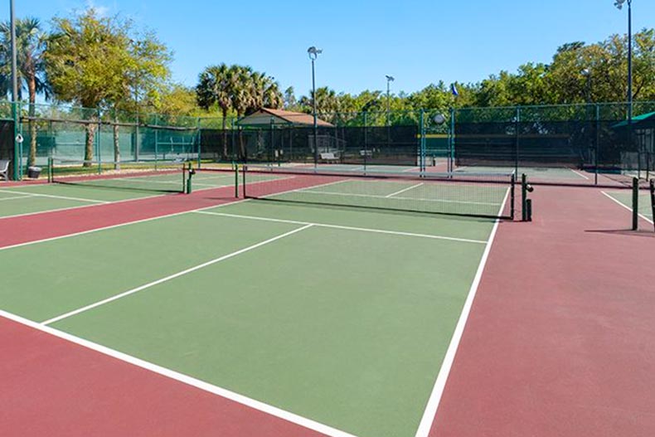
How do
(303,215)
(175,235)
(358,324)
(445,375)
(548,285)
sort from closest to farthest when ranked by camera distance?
(445,375), (358,324), (548,285), (175,235), (303,215)

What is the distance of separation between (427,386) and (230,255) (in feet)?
15.3

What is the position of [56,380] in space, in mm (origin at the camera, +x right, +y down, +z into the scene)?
(-1988, 1187, 3715)

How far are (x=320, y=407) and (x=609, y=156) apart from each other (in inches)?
969

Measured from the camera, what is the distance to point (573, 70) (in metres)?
40.2

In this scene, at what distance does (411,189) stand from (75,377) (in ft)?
51.7

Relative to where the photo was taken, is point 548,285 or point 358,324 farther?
point 548,285

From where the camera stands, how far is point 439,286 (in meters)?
6.13

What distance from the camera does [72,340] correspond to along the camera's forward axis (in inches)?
175

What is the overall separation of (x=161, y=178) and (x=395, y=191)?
1162cm

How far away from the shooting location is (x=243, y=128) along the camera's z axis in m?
34.4

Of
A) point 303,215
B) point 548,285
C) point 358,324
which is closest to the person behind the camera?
point 358,324

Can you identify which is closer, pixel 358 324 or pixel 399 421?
pixel 399 421

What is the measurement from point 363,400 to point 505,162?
22.7 metres

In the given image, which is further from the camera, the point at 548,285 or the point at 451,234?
the point at 451,234

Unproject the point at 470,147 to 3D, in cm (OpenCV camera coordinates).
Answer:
(706, -352, 2498)

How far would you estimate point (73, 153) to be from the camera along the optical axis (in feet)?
102

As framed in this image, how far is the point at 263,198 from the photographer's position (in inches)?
596

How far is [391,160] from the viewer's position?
26.7m

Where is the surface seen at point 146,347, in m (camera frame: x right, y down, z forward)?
(-1.54, 1.09, 4.31)

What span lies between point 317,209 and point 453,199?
15.8ft

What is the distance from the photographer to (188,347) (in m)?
4.32

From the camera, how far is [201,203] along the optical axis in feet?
46.2
